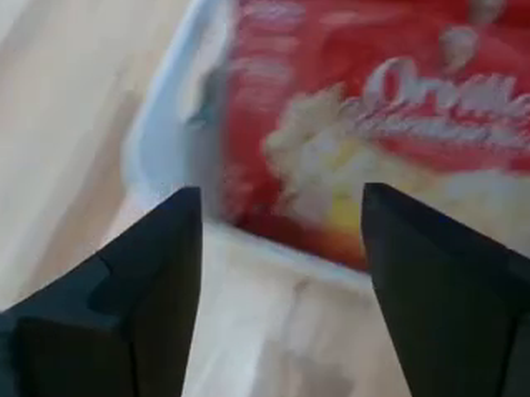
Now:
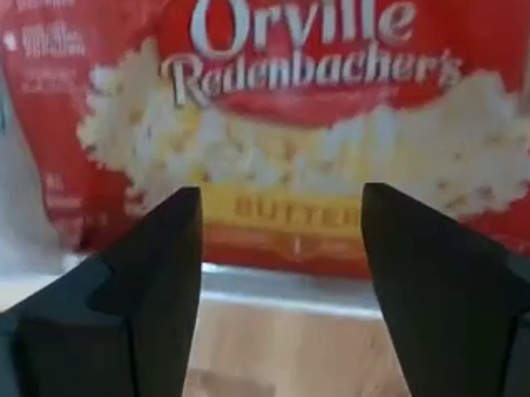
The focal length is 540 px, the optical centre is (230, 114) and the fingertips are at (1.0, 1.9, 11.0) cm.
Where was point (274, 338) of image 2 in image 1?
[362, 336]
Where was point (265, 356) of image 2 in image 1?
[351, 350]
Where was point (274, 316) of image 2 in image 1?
[367, 321]
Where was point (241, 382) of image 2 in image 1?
[327, 371]
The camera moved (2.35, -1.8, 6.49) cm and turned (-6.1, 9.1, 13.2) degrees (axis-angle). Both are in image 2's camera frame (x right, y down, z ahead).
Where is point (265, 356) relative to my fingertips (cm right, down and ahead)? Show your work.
In image 1: (351, 350)
Lens distortion: small
Corrected for the turn = (351, 350) rotated by (6.1, -9.1, -13.2) degrees = (302, 257)
Disparity in y = 257 - 356 = -99 px
Pixels from centre = 257 - 114 = 143 px
Depth = (focal length × move down - pixels from centre × move ahead) / disparity = (540 × (-1.8) - 143 × 6.49) / (-99) = (-972 - 928.07) / (-99) = -1900.07 / (-99) = 19.2 cm
Right of the camera = (x - centre x) × depth / focal length = (265 - 230) × 19.2 / 540 = 1.2 cm
Down from the camera = (y - centre y) × depth / focal length = (356 - 114) × 19.2 / 540 = 8.6 cm
Offset = (right, down, depth) - fingertips = (1.2, 8.6, 19.2) - (1.0, 1.9, 11.0) = (0.2, 6.7, 8.2) cm
Between the fingers? no
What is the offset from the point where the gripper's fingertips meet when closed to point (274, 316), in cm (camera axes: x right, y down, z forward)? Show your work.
In image 1: (367, 321)
Lens distortion: small
Corrected for the turn = (367, 321) rotated by (6.1, -9.1, -13.2) degrees = (311, 228)
Disparity in y = 228 - 316 = -88 px
Pixels from centre = 228 - 114 = 114 px
Depth = (focal length × move down - pixels from centre × move ahead) / disparity = (540 × (-1.8) - 114 × 6.49) / (-88) = (-972 - 739.86) / (-88) = -1711.86 / (-88) = 19.5 cm
Right of the camera = (x - centre x) × depth / focal length = (274 - 230) × 19.5 / 540 = 1.6 cm
Down from the camera = (y - centre y) × depth / focal length = (316 - 114) × 19.5 / 540 = 7.3 cm
Offset = (right, down, depth) - fingertips = (1.6, 7.3, 19.5) - (1.0, 1.9, 11.0) = (0.6, 5.4, 8.5) cm
Between the fingers? no
